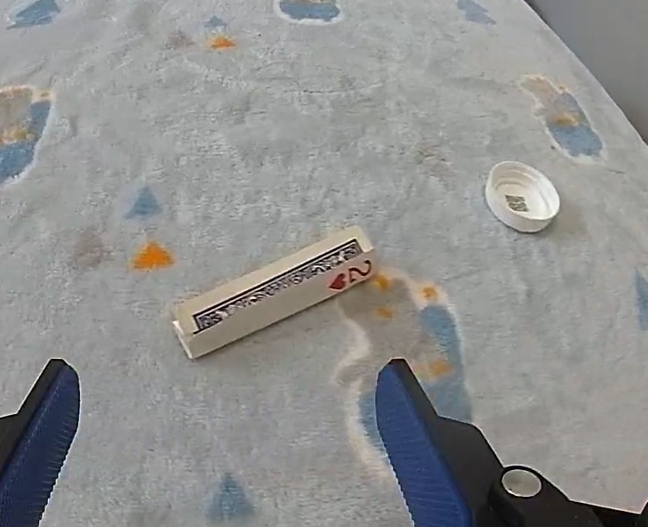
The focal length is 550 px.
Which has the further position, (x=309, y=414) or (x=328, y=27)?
(x=328, y=27)

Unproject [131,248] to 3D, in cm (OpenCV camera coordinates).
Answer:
(-7.8, -0.6, 21.2)

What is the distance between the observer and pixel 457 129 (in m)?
0.302

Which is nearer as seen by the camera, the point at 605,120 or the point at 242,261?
the point at 242,261

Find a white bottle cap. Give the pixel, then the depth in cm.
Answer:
(523,197), 27.5 cm

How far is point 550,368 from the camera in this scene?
0.704 ft

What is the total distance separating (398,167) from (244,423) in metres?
0.152

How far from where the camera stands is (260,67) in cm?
30.8

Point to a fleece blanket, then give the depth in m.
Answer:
(136, 137), 0.253 m

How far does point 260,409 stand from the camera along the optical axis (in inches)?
7.18

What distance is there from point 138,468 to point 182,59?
237 millimetres

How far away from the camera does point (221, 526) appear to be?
15.5 cm

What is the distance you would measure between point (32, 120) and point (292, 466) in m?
0.215

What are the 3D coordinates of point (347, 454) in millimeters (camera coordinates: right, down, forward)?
(9, 64, 178)

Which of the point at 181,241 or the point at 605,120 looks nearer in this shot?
the point at 181,241

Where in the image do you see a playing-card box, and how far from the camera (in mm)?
[276,295], 197 mm

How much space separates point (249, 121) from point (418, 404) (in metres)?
0.207

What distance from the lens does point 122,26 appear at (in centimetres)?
31.6

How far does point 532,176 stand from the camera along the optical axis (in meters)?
0.277

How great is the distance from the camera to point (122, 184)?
233mm
